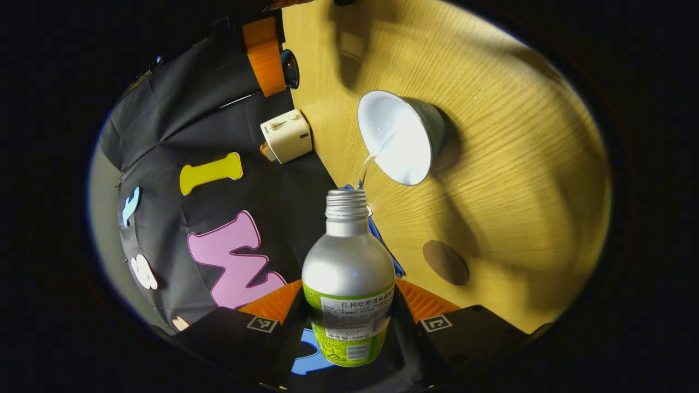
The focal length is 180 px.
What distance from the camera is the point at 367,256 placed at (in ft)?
0.304

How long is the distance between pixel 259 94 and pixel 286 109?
0.151 m

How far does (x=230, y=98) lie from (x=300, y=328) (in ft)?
2.701

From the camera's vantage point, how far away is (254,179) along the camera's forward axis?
585mm

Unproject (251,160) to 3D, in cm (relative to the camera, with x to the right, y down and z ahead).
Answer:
(-38.6, -17.4, 59.7)

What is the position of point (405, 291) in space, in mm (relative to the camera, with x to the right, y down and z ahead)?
(39, 73, 102)

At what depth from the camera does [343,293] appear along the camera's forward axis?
0.082 m

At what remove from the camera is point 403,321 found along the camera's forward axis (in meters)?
0.072

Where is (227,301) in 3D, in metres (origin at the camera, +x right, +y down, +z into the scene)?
(-0.403, 0.381, 0.376)

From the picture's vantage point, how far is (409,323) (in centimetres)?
6.6

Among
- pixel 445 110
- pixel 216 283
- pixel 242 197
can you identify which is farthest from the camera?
pixel 242 197

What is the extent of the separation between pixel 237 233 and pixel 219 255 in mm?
115

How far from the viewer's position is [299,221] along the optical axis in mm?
571

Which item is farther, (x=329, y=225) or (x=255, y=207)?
(x=255, y=207)

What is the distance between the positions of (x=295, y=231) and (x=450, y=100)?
0.567 m

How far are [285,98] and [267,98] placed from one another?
0.077 metres

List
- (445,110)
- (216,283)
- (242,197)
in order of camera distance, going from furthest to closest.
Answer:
1. (242,197)
2. (216,283)
3. (445,110)

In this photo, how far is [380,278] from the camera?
3.49 inches

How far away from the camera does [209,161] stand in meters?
0.508

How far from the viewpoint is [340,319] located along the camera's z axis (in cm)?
8.2

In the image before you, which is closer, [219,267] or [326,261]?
[326,261]

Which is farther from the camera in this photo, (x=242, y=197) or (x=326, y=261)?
(x=242, y=197)

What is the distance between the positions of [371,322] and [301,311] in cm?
4.5
